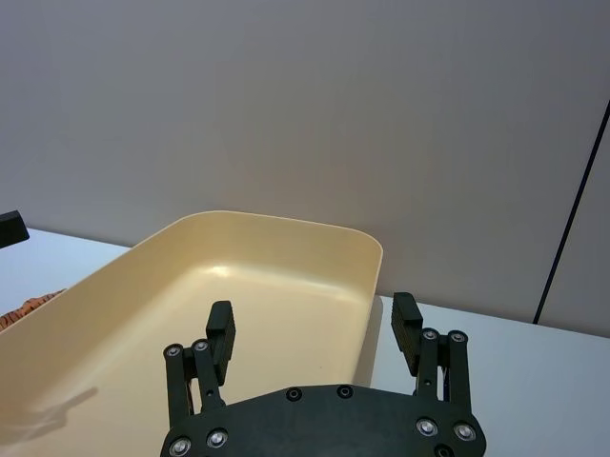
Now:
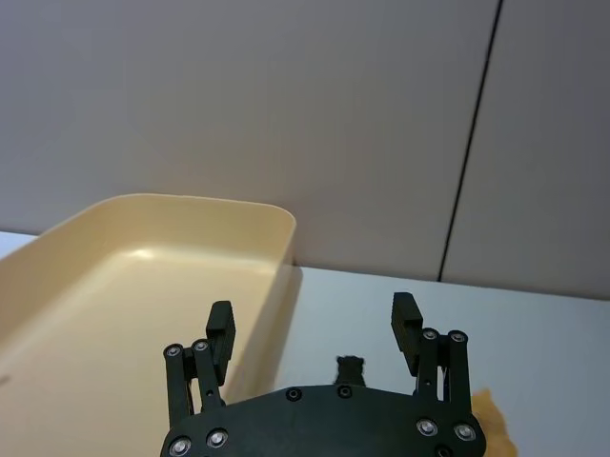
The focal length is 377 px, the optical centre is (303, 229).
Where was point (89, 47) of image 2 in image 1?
[188, 66]
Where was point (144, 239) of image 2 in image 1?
[221, 256]
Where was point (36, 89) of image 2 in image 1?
[134, 106]
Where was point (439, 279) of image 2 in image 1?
[536, 321]
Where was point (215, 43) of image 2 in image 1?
[314, 63]
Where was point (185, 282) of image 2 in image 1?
[262, 304]
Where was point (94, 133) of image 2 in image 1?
[183, 150]
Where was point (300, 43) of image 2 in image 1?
[404, 63]
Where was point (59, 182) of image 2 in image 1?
[144, 195]
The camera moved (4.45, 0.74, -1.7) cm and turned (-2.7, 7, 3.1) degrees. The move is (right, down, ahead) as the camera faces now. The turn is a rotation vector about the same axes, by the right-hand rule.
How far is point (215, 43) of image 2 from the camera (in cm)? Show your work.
Match in image 1: (314, 63)
Lens distortion: small
With the camera's turn undone = (314, 63) rotated by (2.7, -7, -3.1) degrees = (258, 41)
Disparity in x = 258 - 215 = 43 px
Pixels from centre = 258 - 303 = -45 px
Depth = (focal length * move right - pixels from centre * move ahead) / disparity = (377 * 4.45 - (-45) * (-1.7)) / 43 = (1677.65 - 76.5) / 43 = 1601.15 / 43 = 37.2 cm
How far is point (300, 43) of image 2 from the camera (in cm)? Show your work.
Match in image 1: (404, 63)
Lens distortion: small
With the camera's turn undone = (404, 63) rotated by (2.7, -7, -3.1) degrees = (348, 42)
Disparity in x = 348 - 300 = 48 px
Pixels from centre = 348 - 303 = 45 px
Depth = (focal length * move right - pixels from centre * move ahead) / disparity = (377 * 4.45 - 45 * (-1.7)) / 48 = (1677.65 - (-76.5)) / 48 = 1754.15 / 48 = 36.5 cm
